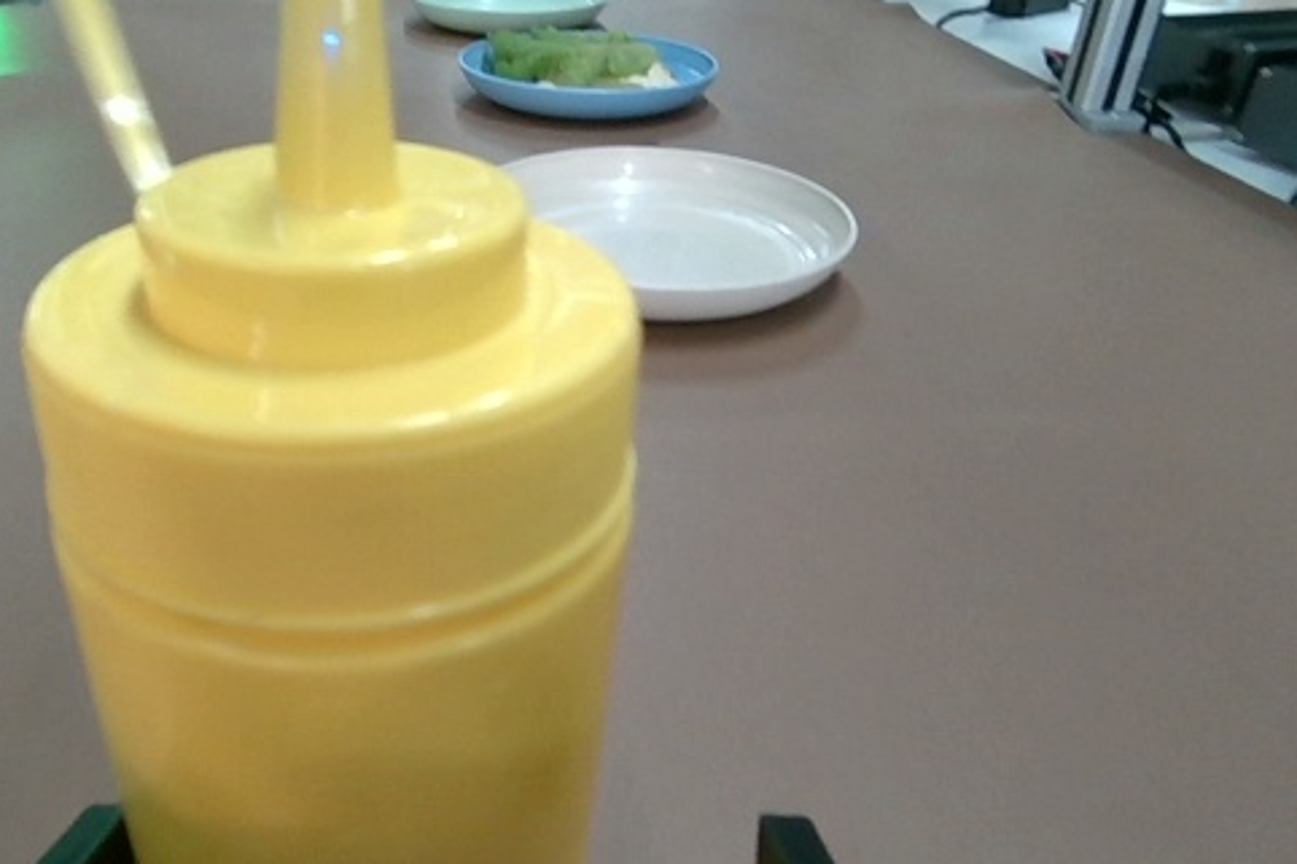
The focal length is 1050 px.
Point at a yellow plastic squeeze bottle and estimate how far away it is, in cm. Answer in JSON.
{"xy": [335, 388], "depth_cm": 9.1}
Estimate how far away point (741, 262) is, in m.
0.513
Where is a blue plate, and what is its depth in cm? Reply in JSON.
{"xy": [692, 65], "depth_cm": 80.3}
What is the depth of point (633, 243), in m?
0.530
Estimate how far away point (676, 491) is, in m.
0.356
